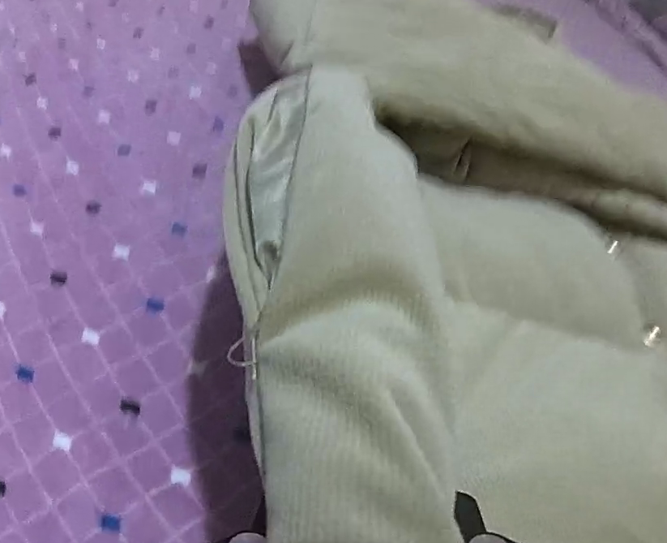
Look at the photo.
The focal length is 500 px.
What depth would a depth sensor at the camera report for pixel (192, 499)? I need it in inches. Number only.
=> 6.3
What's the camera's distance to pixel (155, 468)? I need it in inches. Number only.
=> 6.4
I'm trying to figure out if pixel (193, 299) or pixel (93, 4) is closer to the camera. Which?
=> pixel (193, 299)
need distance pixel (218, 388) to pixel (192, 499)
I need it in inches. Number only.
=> 1.8
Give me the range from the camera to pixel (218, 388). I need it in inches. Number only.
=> 7.5
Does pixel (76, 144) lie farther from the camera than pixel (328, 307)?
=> Yes.
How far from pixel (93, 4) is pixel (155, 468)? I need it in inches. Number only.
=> 15.9
